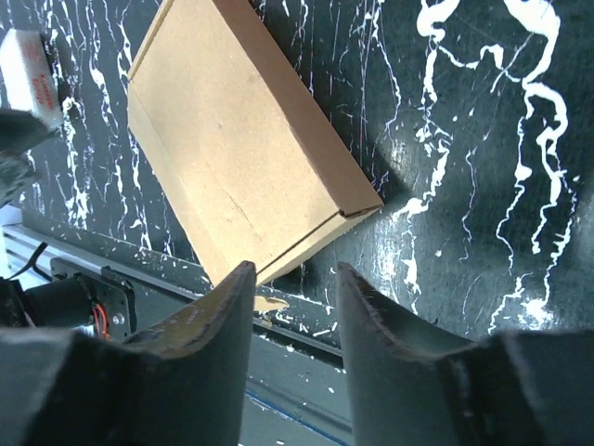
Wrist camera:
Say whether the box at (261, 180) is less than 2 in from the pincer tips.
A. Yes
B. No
B

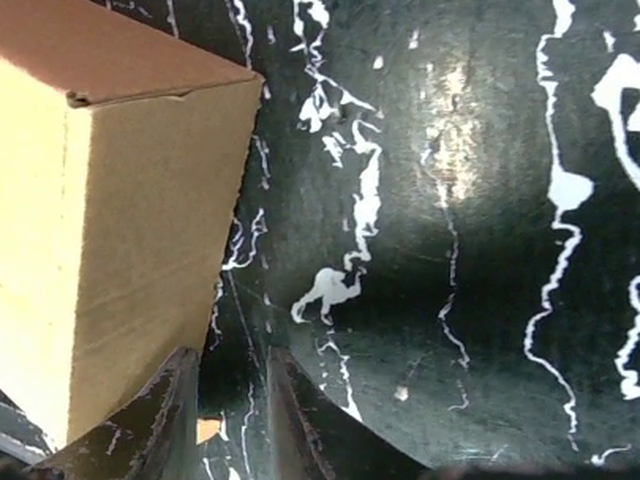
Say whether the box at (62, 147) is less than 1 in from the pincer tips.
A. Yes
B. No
B

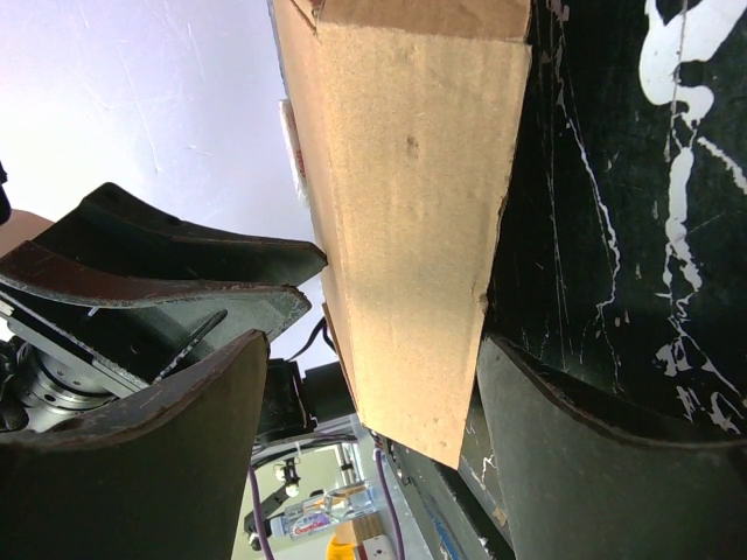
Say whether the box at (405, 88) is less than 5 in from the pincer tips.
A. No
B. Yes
B

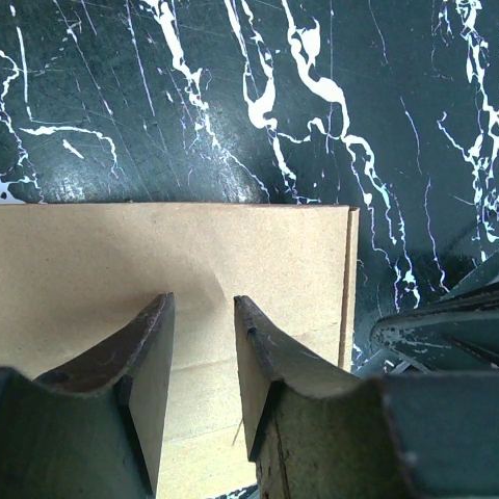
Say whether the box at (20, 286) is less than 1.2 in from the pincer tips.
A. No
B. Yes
A

